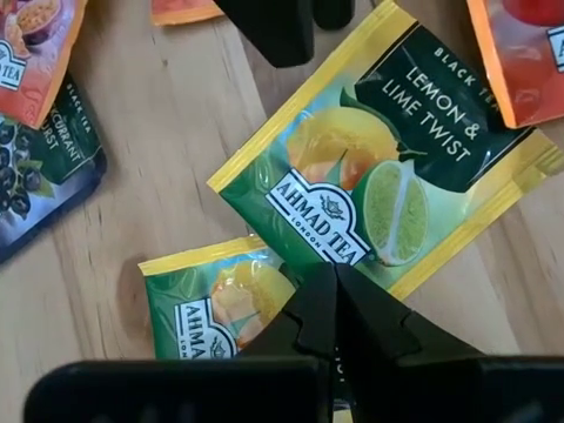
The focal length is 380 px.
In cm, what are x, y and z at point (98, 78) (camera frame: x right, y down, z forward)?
(-6.6, -4.8, 14.0)

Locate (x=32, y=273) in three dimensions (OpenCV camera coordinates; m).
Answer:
(-0.089, 0.022, 0.140)

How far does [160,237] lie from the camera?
123 millimetres

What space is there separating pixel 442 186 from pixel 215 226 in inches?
2.58

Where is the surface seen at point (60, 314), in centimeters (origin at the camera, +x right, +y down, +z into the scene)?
(-7.6, 3.5, 13.3)

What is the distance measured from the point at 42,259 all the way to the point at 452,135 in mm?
141

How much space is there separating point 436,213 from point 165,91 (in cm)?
9.5

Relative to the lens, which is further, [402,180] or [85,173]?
[85,173]

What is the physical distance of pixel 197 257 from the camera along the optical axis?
0.381ft

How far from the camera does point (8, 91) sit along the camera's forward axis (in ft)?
0.47

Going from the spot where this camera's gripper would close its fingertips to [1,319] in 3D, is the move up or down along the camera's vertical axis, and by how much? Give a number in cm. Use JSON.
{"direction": "down", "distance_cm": 2.0}

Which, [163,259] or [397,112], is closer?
[397,112]

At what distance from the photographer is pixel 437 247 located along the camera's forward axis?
0.10 m

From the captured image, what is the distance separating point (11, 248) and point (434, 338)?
0.15 metres

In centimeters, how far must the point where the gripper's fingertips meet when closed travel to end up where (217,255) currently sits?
3.6

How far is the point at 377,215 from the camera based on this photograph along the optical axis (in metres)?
0.10

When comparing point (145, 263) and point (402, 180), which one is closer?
point (402, 180)

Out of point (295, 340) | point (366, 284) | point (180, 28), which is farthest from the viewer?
point (180, 28)

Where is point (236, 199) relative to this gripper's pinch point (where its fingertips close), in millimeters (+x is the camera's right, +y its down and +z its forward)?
(-30, -22, 4)

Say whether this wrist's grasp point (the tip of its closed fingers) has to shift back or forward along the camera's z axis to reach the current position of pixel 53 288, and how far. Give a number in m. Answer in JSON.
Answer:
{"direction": "forward", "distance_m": 0.027}

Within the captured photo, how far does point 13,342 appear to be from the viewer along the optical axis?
0.14 metres

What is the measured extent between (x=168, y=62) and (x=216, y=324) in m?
0.09

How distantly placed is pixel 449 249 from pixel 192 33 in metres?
0.11

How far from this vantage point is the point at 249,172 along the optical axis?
0.370 feet

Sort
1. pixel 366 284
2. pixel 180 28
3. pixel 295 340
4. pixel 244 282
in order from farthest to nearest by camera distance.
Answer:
pixel 180 28 → pixel 244 282 → pixel 366 284 → pixel 295 340

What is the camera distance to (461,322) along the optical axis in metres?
0.09

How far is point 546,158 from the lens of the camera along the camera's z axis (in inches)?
3.56
